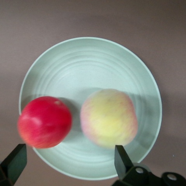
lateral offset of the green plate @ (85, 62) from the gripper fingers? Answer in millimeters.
17 millimeters to the right

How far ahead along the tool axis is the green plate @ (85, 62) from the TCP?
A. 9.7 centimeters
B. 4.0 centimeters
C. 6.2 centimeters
A. 9.7 centimeters

